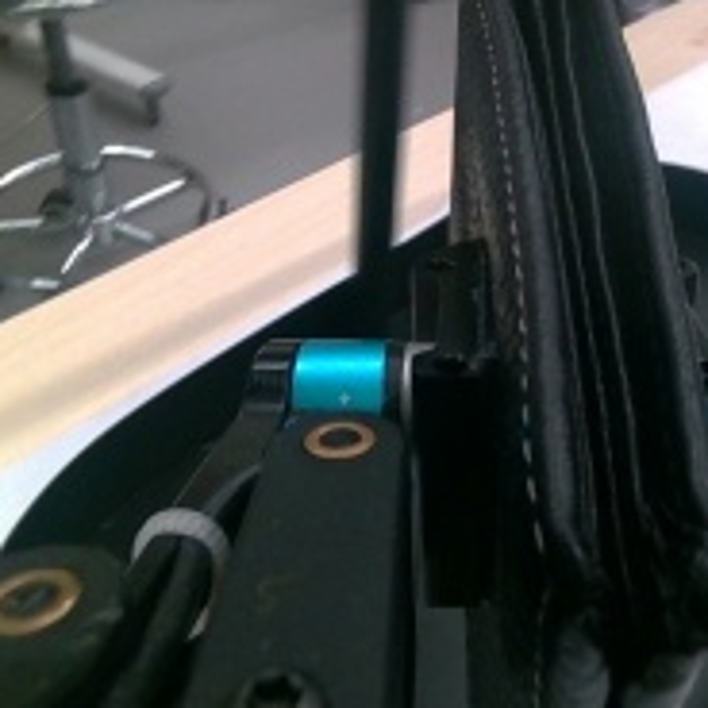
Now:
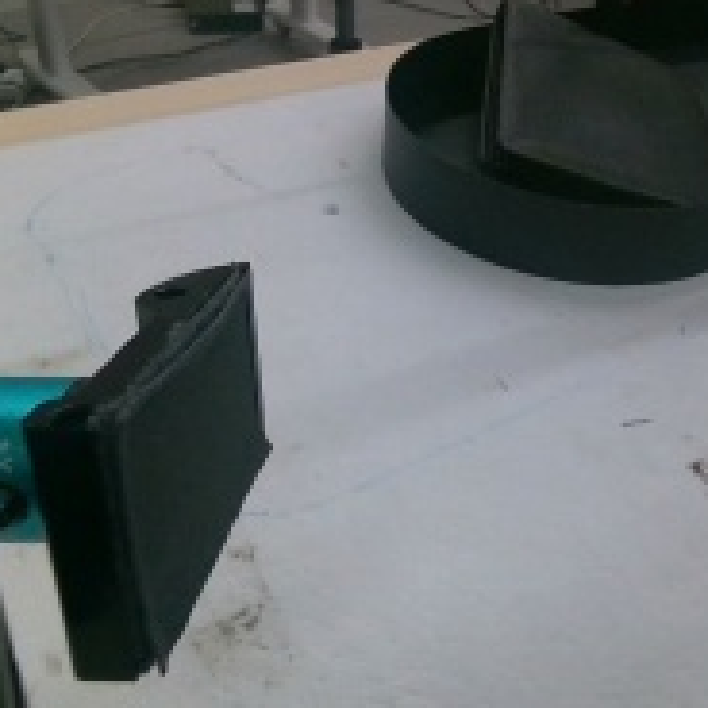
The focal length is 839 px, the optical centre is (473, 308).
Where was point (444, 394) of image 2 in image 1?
out of view
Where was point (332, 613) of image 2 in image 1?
out of view
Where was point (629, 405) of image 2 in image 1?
out of view
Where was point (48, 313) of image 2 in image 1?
out of view
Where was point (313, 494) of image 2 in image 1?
out of view
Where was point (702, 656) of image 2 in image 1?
out of view
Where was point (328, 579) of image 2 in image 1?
out of view
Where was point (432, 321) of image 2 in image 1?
out of view
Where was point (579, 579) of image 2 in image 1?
out of view
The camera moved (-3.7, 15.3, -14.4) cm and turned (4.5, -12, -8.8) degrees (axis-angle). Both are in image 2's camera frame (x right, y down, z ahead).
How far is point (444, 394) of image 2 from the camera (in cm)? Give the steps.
In image 1: out of view, so can't triangulate
Depth by eye ≈ 23.2 cm
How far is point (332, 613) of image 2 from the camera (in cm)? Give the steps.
In image 1: out of view, so can't triangulate
Depth by eye ≈ 17.8 cm
